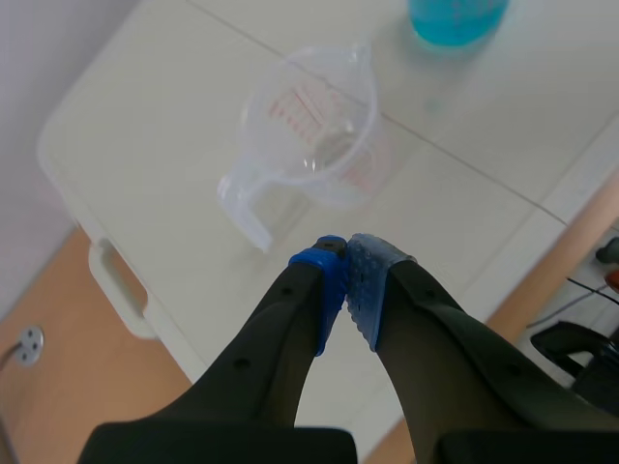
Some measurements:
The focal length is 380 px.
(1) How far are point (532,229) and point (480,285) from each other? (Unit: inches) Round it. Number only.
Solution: 2
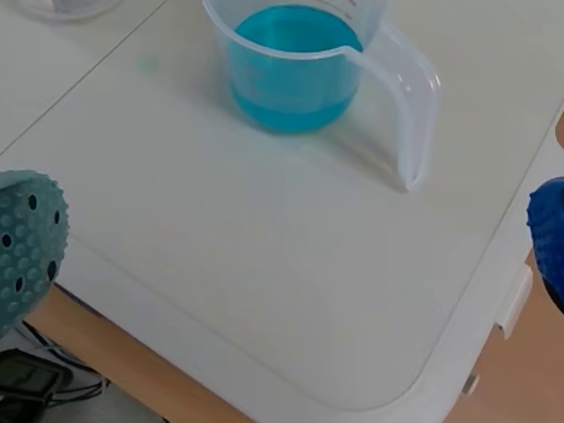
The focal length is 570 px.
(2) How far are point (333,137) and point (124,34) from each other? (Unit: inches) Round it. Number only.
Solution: 6
